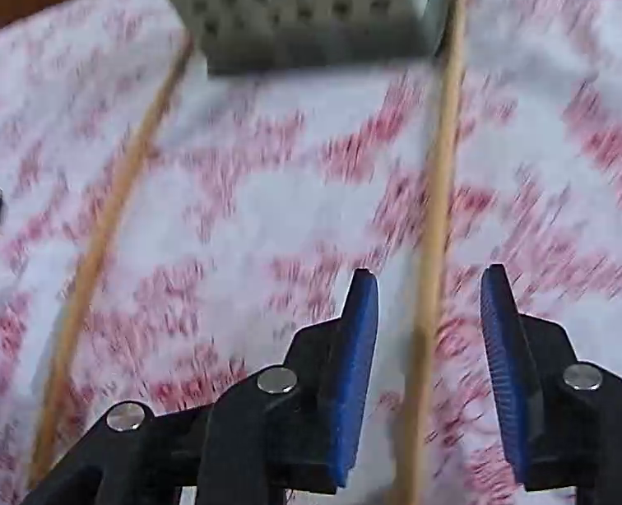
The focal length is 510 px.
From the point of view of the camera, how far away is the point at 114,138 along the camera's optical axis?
278 mm

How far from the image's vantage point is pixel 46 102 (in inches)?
13.72

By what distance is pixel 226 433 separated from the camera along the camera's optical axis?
7.7 cm

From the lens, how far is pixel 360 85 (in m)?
0.222

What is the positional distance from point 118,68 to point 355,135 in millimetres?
212

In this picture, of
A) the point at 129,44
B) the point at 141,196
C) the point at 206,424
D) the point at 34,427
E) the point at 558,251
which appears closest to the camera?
the point at 206,424

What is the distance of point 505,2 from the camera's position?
0.719ft

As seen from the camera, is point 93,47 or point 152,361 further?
point 93,47

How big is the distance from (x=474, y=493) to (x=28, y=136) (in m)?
0.358

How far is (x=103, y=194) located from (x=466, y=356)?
199 mm

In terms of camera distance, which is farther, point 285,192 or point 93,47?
point 93,47

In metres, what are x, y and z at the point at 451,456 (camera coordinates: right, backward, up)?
(0.036, -0.132, -0.059)

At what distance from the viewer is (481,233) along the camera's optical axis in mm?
163

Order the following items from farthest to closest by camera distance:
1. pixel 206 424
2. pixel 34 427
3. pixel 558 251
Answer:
pixel 34 427 → pixel 558 251 → pixel 206 424

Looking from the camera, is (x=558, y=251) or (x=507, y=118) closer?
(x=558, y=251)

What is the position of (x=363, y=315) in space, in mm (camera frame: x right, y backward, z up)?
(11, -107, -13)

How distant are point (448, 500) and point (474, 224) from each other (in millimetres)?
91

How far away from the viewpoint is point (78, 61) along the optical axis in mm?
367

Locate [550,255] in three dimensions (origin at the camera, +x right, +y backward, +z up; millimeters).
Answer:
(75, -149, -3)

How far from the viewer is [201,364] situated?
0.179 m

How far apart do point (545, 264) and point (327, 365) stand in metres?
0.091

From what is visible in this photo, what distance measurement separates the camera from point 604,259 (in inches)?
5.53

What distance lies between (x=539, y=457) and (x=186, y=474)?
0.056 meters
